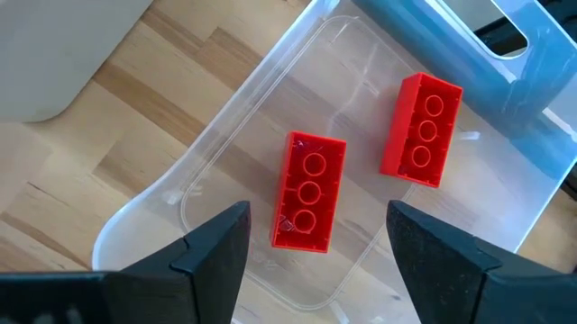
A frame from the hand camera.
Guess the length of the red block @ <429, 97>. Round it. 6 centimeters.
